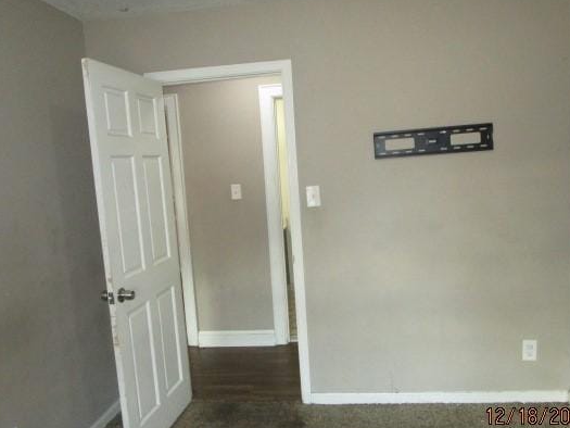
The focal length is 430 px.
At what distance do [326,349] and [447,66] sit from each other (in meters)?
1.75

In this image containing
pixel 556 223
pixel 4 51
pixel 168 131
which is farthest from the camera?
pixel 168 131

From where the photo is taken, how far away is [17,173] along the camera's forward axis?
1.99 meters

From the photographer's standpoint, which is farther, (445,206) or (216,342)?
(216,342)

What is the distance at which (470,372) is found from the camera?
2.46 m

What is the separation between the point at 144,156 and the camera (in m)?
2.34

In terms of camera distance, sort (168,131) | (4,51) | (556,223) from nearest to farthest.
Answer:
(4,51) → (556,223) → (168,131)

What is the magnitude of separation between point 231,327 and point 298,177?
1730 mm

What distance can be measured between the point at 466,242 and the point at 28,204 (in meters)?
2.27

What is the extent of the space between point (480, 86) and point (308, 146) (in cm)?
98

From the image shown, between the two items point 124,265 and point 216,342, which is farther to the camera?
point 216,342

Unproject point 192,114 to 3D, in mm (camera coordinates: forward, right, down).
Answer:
(3527, -750, -806)

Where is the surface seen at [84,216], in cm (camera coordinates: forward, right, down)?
(244, -114, 2)

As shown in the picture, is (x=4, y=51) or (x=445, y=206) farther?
(x=445, y=206)

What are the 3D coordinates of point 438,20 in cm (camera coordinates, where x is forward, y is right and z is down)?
(233, 82, -104)

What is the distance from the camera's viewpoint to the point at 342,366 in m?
2.55

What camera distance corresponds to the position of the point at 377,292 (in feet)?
8.17

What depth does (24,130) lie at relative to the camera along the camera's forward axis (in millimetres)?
2047

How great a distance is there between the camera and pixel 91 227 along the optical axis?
98.6 inches

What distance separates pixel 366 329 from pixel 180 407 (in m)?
1.22

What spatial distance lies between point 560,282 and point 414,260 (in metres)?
0.81

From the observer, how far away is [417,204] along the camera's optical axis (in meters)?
2.42

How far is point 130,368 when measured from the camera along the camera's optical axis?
207 centimetres
